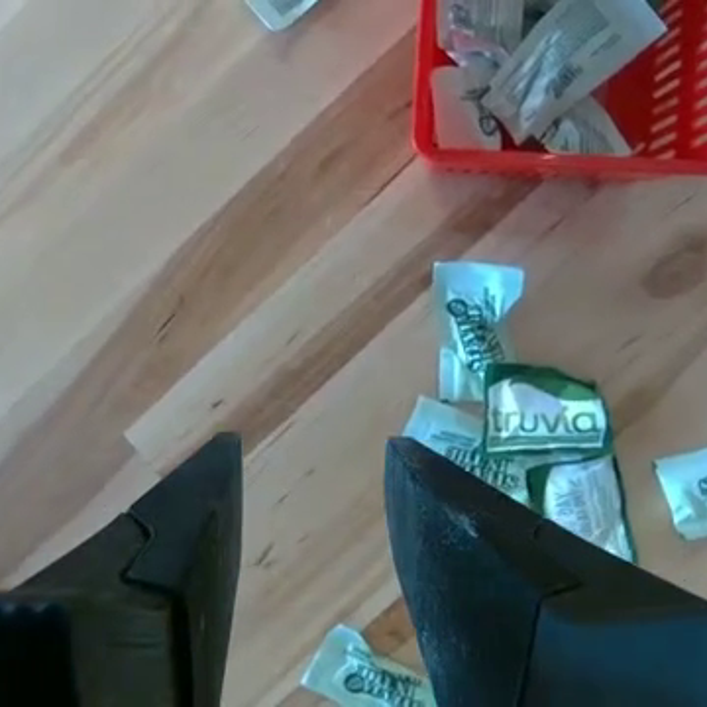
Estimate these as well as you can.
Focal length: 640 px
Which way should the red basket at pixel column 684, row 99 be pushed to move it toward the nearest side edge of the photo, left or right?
right
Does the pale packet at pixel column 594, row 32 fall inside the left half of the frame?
no
